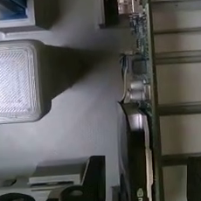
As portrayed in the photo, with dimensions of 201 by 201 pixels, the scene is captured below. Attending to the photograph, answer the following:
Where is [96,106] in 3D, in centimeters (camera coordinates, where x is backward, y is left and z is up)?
(-26.3, 0.3, -0.4)

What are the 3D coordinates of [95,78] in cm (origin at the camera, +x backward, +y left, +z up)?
(-26.1, 0.3, 1.7)

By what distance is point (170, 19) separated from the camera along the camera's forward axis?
0.257 meters

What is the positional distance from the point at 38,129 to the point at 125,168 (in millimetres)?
91

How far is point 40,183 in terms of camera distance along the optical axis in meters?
0.249

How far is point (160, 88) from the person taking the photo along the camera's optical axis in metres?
0.264

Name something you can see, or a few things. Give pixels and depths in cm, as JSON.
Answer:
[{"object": "pale square block", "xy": [1, 79], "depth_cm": 11.9}, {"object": "gpu", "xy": [139, 111], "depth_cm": 18.7}, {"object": "grey holder tray", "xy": [79, 137], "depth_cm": 26.7}]

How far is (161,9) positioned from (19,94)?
0.170m

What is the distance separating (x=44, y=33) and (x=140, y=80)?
10.6 cm

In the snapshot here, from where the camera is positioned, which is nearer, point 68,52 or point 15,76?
point 15,76

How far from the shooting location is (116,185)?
0.880ft

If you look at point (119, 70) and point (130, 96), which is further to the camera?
point (119, 70)

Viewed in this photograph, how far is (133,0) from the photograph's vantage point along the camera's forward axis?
0.579 feet

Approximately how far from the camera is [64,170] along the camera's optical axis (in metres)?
0.255

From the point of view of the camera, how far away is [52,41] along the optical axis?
10.21 inches

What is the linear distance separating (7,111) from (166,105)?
167 mm

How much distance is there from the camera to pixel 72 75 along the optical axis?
26.1 cm

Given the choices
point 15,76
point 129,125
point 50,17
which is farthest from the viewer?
point 50,17
